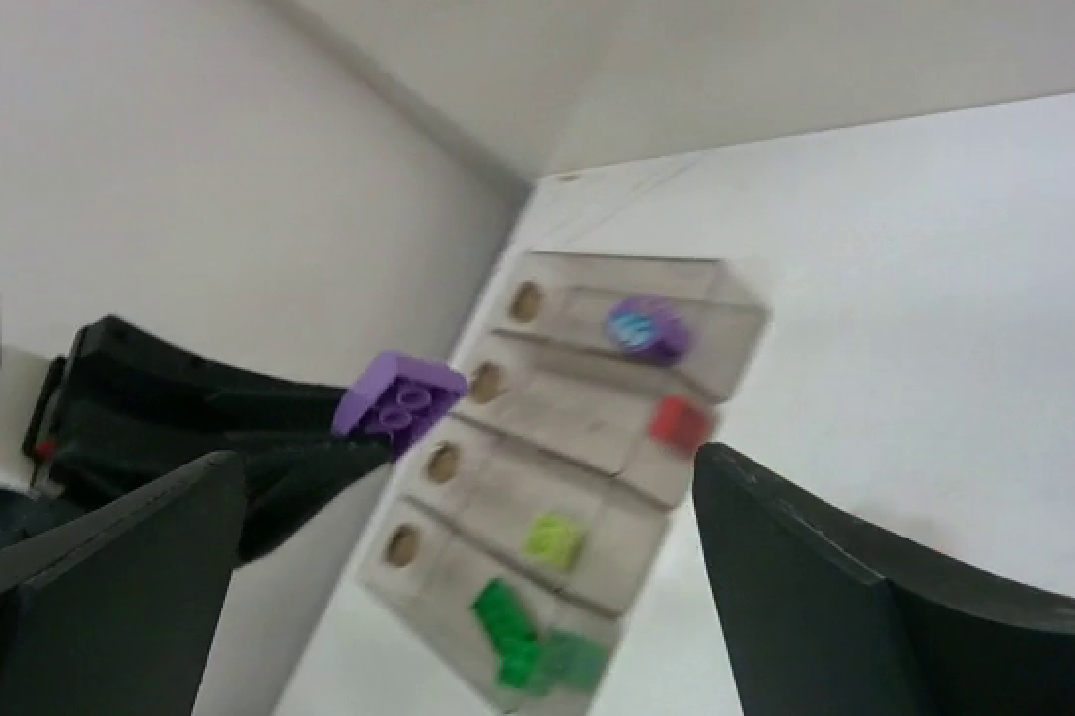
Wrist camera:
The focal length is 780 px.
the on-screen vertical direction for getting the purple lego located at (x=401, y=395) to the green brick located at (x=555, y=539) is down
Pushing the green brick located at (x=555, y=539) to the purple lego located at (x=401, y=395) moves it, in depth from the camera, closer
